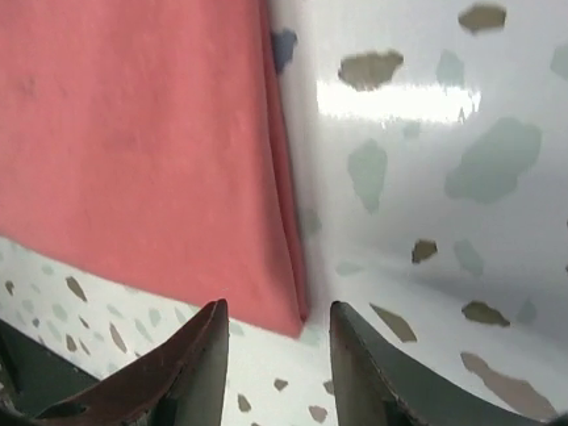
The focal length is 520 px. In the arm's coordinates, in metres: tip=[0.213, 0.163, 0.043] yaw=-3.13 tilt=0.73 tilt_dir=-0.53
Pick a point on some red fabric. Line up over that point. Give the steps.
Red fabric: at (86, 67)
Spot straight below the gripper: (341, 258)
Gap right in the picture ≈ -0.100 m
Gap up in the picture ≈ 0.053 m
Picture right, in the arm's axes = (cos(yaw), sin(yaw)) = (cos(-3.13), sin(-3.13)) = (-1.000, -0.012)
Picture up, in the arm's axes = (-sin(yaw), cos(yaw)) = (0.012, -1.000)
Move = gap right * picture right + gap up * picture up = -0.100 * (-1.000, -0.012) + 0.053 * (0.012, -1.000) = (0.101, -0.052) m
Goal = tip + move = (0.213, 0.163) + (0.101, -0.052) = (0.314, 0.111) m
Distance to move = sqrt(0.101^2 + (-0.052)^2) = 0.114 m
Lined up before the move (within 0.02 m)? 0.114 >= 0.02, so no
